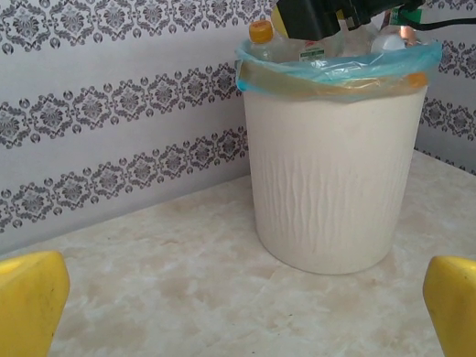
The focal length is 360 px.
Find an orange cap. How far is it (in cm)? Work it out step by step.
Pixel: (260, 29)
Endpoints: (261, 20), (261, 43)
Apparent span = 43 - 20 = 23 px
True span ~ 2.9 cm
Depth = focal length * true span / apparent span = 360 * 2.9 / 23 = 45.4 cm
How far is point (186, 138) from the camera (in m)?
0.678
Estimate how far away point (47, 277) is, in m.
0.085
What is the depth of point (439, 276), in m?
0.087
